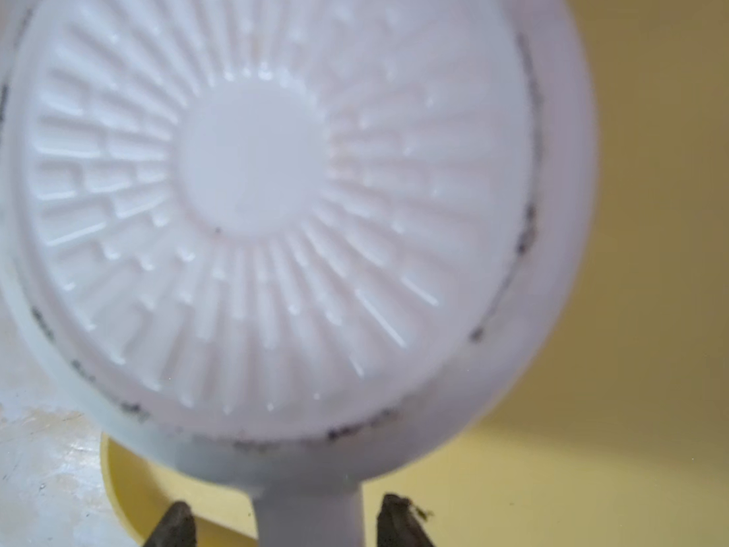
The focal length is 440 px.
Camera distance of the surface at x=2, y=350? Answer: Roughly 14.6cm.
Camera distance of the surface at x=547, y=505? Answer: Roughly 14.9cm.
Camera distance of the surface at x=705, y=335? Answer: Roughly 14.7cm.
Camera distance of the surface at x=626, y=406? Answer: Roughly 14.8cm.
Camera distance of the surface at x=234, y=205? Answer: Roughly 6.0cm.
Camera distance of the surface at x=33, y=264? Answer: Roughly 5.4cm.
